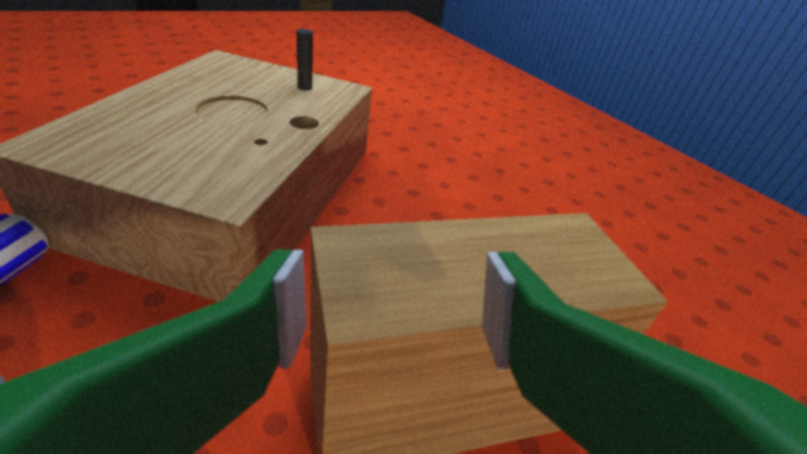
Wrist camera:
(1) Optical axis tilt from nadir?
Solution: 52 deg
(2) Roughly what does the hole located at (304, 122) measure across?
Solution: 0.7 in
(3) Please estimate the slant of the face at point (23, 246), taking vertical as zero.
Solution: 23 deg
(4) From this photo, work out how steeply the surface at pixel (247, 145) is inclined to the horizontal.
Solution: 1 deg
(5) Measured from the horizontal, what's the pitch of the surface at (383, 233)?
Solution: 0 deg
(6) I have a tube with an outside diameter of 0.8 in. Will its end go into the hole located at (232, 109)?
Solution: yes
